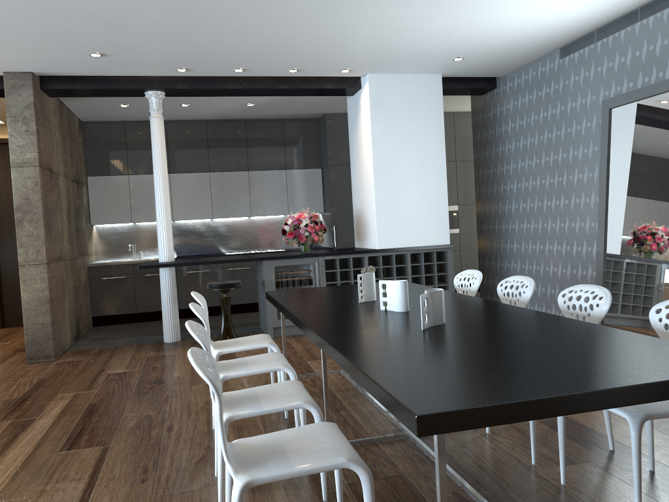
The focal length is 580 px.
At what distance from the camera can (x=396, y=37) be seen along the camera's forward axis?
5519 mm

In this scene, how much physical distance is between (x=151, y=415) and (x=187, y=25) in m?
3.16

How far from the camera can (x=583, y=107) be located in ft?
19.3

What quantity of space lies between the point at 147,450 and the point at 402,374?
82.3 inches

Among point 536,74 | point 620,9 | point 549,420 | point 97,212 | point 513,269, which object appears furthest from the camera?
point 97,212

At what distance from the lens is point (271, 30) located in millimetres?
5121

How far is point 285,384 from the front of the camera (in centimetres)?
295

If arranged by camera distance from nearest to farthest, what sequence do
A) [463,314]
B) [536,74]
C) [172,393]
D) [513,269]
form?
[463,314] < [172,393] < [536,74] < [513,269]

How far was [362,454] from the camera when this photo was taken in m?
3.13

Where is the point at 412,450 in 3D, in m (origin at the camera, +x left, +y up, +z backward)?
(-0.42, -1.08, -3.14)

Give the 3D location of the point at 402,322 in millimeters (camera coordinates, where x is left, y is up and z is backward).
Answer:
(-343, -363, -2940)

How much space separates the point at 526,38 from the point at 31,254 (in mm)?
5494

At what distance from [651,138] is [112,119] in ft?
23.2

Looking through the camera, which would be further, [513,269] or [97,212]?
[97,212]

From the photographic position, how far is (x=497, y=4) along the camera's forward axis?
15.8 feet

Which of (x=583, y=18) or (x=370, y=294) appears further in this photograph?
(x=583, y=18)

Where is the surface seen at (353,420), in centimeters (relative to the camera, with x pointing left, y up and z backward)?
(-12, -108, -368)

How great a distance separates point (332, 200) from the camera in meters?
9.04

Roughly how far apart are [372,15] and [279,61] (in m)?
1.50

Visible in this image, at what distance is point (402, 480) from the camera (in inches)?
110

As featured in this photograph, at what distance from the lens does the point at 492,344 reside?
7.57 feet

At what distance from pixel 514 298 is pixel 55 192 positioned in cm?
526

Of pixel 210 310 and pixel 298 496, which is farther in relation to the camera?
pixel 210 310
